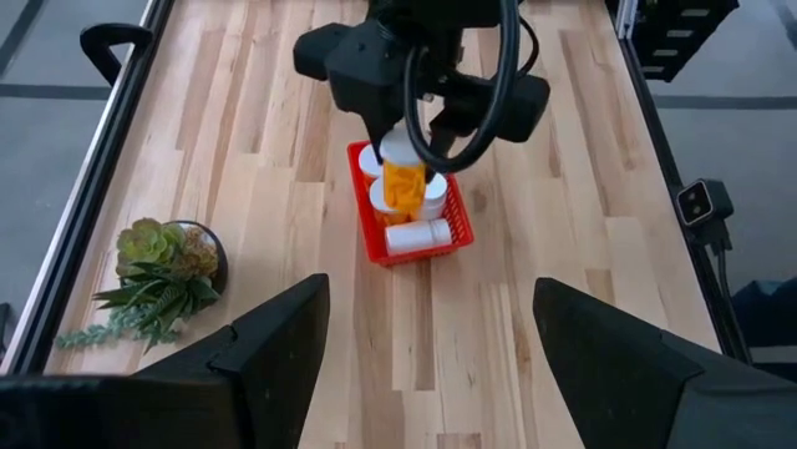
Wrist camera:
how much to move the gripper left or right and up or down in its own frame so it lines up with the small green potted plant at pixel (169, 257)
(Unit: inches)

9.0 left, 3.9 down

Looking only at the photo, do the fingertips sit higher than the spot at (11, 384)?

yes

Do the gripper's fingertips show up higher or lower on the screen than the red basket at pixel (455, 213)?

lower

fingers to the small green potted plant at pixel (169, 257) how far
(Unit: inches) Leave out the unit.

13.8

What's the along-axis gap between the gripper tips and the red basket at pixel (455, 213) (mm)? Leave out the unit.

330

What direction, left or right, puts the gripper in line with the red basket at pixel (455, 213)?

right

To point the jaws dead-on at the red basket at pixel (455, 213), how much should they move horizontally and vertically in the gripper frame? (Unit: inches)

1.9 right, 3.2 down

